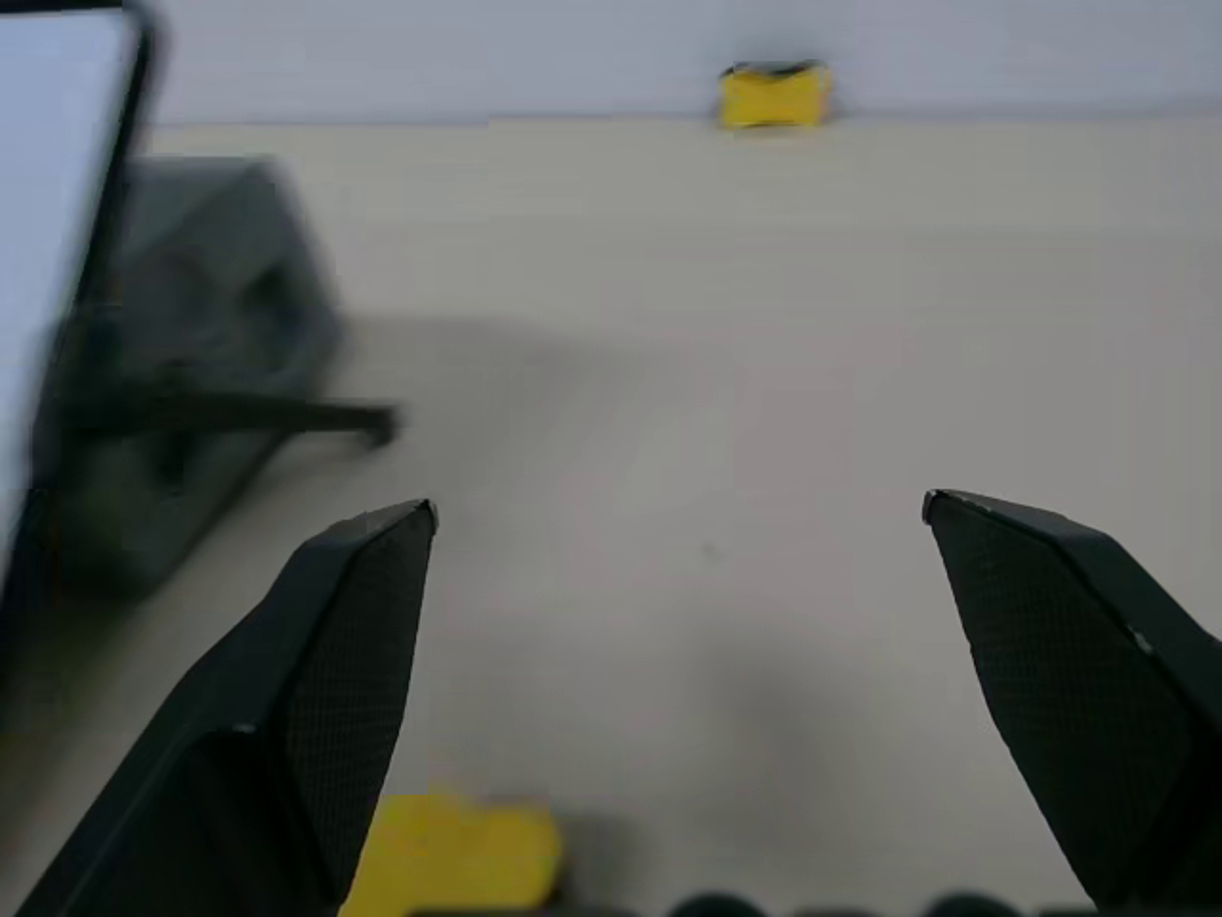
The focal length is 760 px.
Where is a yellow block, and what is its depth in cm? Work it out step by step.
Position in the image: (760, 94)
Edges: (721, 96), (828, 93)
Span in pixels = sqrt((828 - 721)^2 + (96 - 93)^2) = 107 px
Real span ≈ 6.5 cm
Distance = focal length * real span / span in pixels = 760 * 6.5 / 107 = 46.2 cm
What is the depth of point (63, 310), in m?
0.16
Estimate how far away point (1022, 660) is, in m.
0.08
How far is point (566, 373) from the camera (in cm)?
28.9
